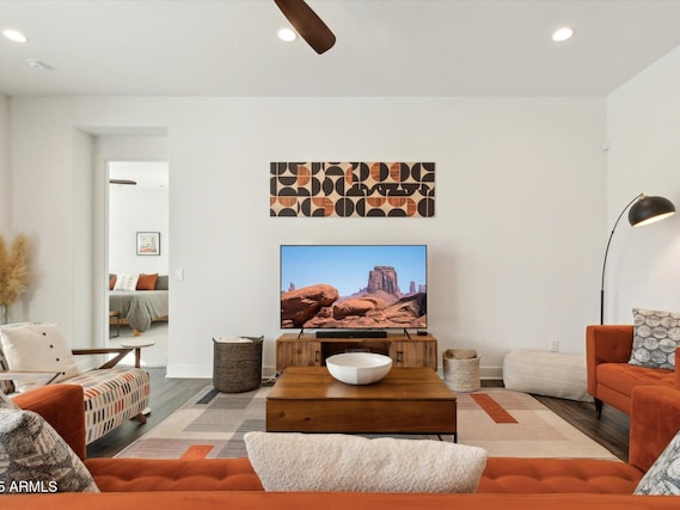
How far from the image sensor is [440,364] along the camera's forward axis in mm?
3743

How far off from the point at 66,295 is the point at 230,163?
2097mm

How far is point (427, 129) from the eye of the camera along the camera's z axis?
3.79 meters

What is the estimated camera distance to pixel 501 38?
9.17ft

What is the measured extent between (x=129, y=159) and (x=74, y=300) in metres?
1.57

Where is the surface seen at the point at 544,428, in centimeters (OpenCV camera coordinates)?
(140, 118, 257)

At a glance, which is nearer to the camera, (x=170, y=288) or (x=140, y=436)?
(x=140, y=436)

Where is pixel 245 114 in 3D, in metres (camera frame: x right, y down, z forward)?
(-0.93, -1.40, 3.86)

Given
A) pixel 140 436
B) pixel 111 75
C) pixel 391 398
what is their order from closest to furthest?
pixel 391 398 < pixel 140 436 < pixel 111 75

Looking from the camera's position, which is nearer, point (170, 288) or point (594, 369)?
point (594, 369)

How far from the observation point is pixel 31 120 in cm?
393

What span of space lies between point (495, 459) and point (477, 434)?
1232mm

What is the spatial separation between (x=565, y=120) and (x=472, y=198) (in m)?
1.21

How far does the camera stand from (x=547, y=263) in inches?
146

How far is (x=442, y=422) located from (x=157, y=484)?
1359 mm

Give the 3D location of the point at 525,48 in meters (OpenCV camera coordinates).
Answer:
(1.43, -1.59, 2.91)

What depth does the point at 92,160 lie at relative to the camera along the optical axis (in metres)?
4.26

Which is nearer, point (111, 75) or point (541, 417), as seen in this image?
point (541, 417)

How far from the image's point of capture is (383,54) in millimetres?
3040

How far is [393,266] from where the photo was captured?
11.7 feet

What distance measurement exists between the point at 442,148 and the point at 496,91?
0.72 m

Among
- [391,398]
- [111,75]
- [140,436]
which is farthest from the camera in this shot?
[111,75]

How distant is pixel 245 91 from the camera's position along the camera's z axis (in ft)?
12.2
